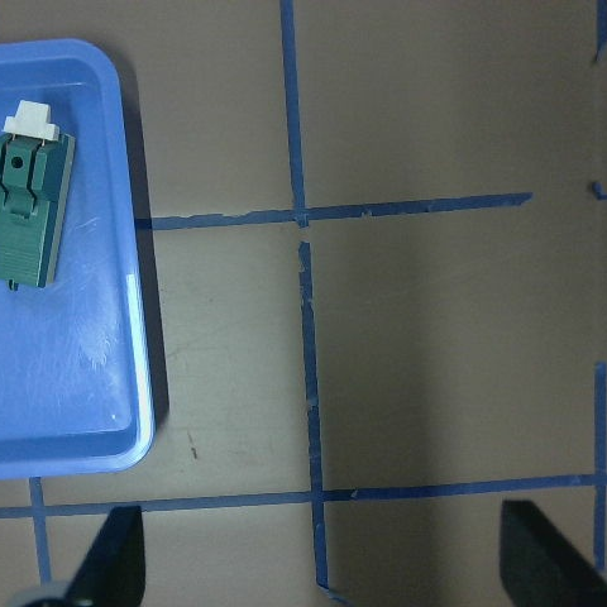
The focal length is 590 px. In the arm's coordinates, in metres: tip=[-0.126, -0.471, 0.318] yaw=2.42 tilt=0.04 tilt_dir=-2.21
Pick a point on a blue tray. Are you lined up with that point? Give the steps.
Blue tray: pixel (56, 404)
Where the gripper would land: (291, 344)
Offset right in the picture ≈ -0.197 m
Offset up in the picture ≈ -0.046 m
Picture right, in the arm's axes = (cos(yaw), sin(yaw)) = (cos(2.42), sin(2.42)) = (-0.751, 0.661)
Picture up, in the arm's axes = (-sin(yaw), cos(yaw)) = (-0.661, -0.751)
Move = offset right × picture right + offset up × picture up = -0.197 × (-0.751, 0.661) + (-0.046) × (-0.661, -0.751) = (0.178, -0.096) m
Target = tip + move = (-0.126, -0.471) + (0.178, -0.096) = (0.052, -0.567) m
Length of the move = √(0.178² + (-0.096)²) = 0.202 m
Lined up (within 0.02 m)? 0.202 ≥ 0.02, so no
